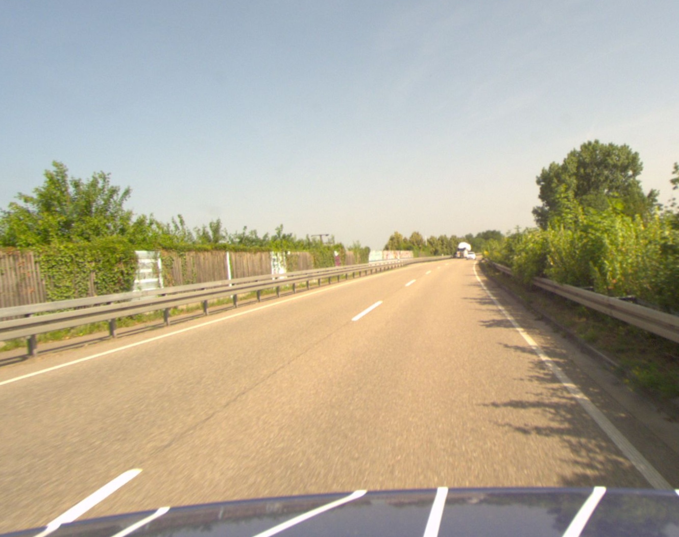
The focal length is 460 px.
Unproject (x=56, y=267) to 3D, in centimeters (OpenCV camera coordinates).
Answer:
(-698, -4, 1401)

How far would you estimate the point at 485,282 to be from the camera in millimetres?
22632

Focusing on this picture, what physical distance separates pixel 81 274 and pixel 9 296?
6.85ft

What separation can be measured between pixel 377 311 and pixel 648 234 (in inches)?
319

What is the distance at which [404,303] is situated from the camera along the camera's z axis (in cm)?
1521

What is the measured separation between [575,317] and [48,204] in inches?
603

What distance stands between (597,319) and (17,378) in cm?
950

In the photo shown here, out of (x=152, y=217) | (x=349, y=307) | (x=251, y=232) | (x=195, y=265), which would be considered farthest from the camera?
(x=251, y=232)

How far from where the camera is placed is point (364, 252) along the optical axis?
48.9 metres

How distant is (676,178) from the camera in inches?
193

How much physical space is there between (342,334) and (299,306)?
6242 mm

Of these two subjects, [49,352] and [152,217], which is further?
[152,217]

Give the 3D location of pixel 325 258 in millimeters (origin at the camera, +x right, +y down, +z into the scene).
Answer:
(-587, -790, 36809)

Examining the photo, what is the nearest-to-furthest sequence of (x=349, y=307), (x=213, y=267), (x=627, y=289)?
(x=627, y=289) → (x=349, y=307) → (x=213, y=267)

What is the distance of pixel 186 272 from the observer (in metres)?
19.8

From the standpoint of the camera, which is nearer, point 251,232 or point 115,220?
point 115,220

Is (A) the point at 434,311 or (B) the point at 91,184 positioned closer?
(A) the point at 434,311

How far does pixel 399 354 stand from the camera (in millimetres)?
7751

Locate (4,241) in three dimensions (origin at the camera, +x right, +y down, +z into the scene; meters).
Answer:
(-9.15, -0.79, 15.79)

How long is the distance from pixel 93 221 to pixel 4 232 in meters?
2.35

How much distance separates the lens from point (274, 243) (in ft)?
101

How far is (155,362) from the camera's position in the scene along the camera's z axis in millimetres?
8818

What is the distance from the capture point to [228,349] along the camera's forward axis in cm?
934
